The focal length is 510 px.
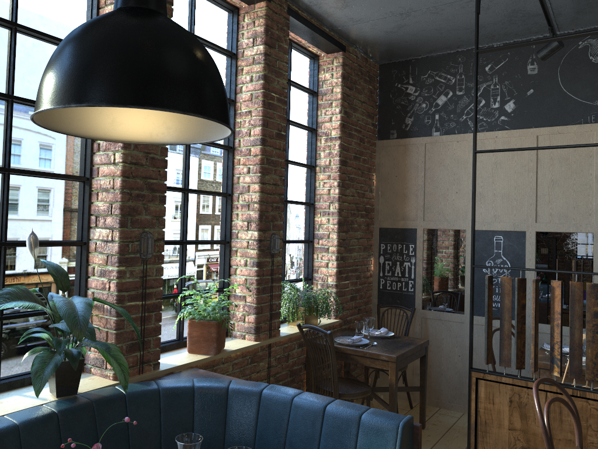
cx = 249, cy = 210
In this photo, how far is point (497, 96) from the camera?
459 cm

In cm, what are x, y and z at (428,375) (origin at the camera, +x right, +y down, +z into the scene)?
(168, 154, 482)

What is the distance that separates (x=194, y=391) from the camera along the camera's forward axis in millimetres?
2535

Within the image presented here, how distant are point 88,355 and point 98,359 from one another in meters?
0.08

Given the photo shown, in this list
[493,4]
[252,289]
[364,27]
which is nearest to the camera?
[252,289]

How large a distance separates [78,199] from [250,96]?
59.4 inches

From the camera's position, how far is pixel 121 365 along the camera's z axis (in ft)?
7.41

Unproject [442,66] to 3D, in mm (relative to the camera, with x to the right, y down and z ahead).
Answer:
(1823, -1374, 4888)

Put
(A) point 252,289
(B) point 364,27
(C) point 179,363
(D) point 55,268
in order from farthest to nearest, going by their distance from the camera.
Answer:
(B) point 364,27 → (A) point 252,289 → (C) point 179,363 → (D) point 55,268

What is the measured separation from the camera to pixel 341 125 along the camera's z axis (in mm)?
4593

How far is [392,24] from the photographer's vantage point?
4262 millimetres

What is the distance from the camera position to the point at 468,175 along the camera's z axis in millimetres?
4685

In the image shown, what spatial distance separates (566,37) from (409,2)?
1355 millimetres

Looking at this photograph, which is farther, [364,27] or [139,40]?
[364,27]

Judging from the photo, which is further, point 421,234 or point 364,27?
point 421,234

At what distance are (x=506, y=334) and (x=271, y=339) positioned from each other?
59.5 inches

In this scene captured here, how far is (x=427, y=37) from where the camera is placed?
4534 mm

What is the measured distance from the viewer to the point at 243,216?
366cm

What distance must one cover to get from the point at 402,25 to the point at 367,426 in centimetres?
332

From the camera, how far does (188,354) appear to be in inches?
124

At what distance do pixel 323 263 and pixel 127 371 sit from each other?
105 inches

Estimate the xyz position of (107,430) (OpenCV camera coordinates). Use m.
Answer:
(-0.63, 0.97, 2.28)

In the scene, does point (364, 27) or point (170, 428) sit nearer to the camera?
point (170, 428)
